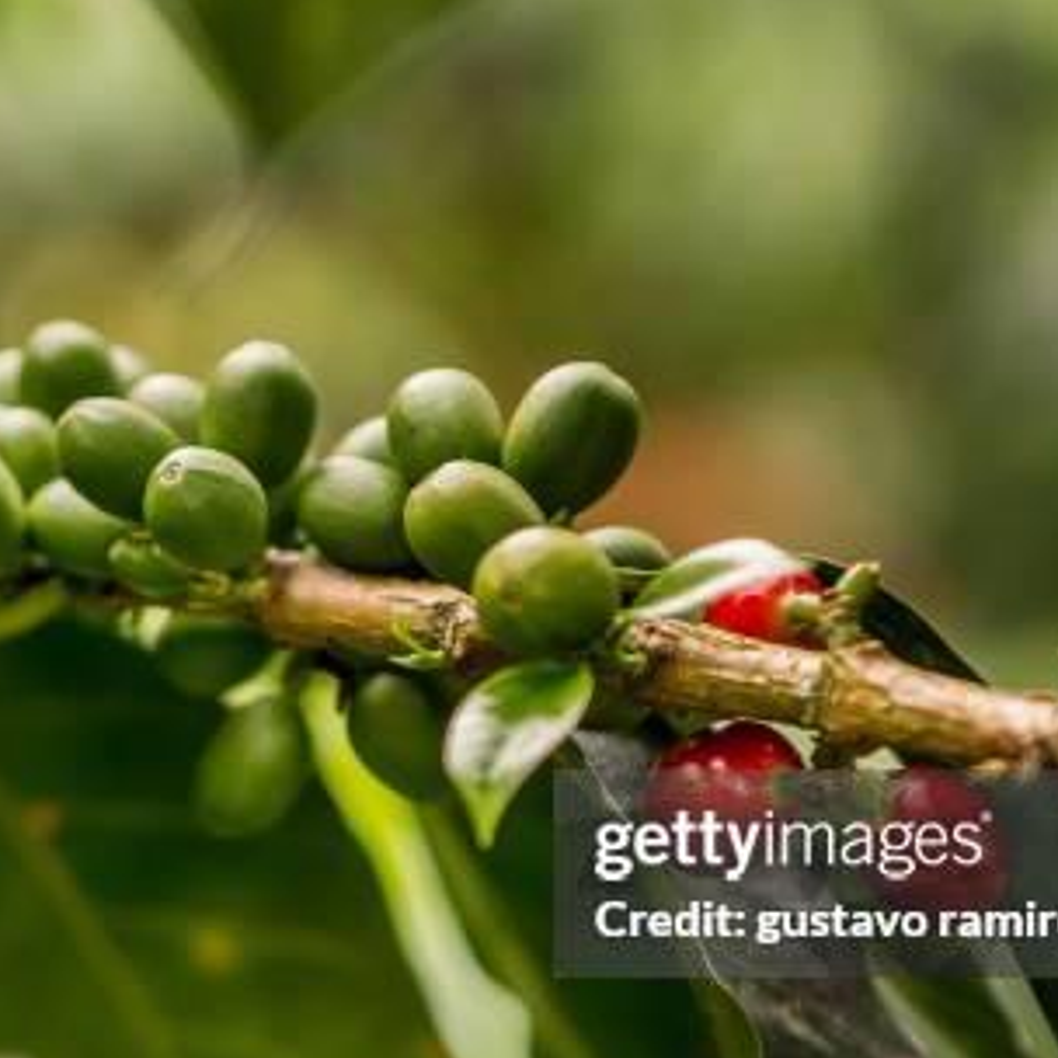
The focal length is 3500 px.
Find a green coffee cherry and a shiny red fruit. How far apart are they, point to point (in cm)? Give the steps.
Green coffee cherry: at (572, 436), depth ≈ 34.9 cm
Shiny red fruit: at (722, 774), depth ≈ 34.1 cm
Difference in the image plane ≈ 3.6 cm
Depth difference = 34.9 − 34.1 = 0.8 cm
Distance = √(difference in the image plane² + depth difference²) = √(3.6² + 0.8²) = 3.7 cm
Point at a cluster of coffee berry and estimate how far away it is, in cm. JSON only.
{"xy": [168, 534], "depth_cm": 34.9}
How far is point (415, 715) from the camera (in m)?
0.357
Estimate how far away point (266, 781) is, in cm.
36.8
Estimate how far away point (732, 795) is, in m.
0.340
